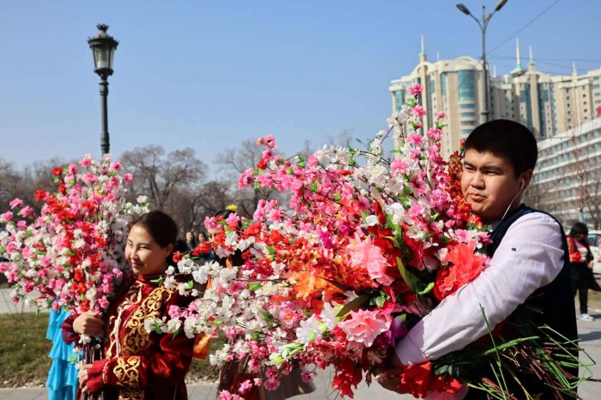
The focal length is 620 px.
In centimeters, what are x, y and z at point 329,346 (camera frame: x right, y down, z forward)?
(9, 45, 191)

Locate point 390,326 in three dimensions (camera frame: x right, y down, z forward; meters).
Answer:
(0.27, 0.38, 1.88)

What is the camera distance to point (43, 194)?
12.7ft

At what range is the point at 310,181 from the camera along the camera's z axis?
244cm

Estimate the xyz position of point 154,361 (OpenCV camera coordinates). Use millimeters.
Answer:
(-770, 851, 3291)

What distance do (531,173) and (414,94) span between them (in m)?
0.53

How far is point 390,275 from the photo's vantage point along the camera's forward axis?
1882mm

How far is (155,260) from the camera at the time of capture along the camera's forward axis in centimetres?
348

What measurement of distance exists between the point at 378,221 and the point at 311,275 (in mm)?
286

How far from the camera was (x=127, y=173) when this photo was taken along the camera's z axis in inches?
170

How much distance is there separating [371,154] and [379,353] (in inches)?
27.5

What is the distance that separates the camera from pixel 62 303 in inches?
146

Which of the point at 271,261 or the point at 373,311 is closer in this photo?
the point at 373,311

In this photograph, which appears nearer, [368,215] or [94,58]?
[368,215]

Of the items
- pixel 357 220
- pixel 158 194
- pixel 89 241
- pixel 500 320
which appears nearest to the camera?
pixel 500 320

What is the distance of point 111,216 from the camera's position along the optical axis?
12.4 ft

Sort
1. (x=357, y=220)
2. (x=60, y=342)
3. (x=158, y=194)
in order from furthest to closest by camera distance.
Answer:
1. (x=158, y=194)
2. (x=60, y=342)
3. (x=357, y=220)

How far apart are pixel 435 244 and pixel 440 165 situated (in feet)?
1.30

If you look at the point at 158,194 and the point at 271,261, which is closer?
the point at 271,261

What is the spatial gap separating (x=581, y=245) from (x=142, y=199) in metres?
9.61

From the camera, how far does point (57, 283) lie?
3.65 metres

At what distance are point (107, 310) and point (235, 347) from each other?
151 cm

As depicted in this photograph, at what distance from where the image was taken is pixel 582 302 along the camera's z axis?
10.9m
